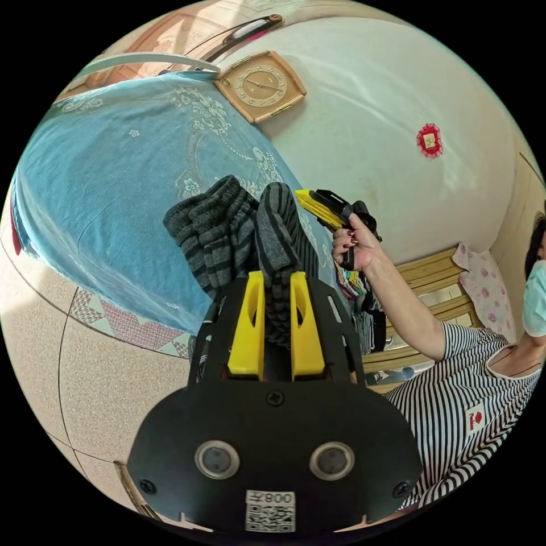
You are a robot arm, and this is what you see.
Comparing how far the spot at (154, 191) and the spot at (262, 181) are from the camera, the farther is the spot at (262, 181).
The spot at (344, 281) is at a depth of 72 in.
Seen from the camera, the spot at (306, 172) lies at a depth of 54 in.
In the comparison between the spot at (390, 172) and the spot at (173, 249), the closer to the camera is the spot at (173, 249).
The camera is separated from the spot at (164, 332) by 40 in.
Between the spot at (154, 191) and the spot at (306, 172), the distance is 59 in.
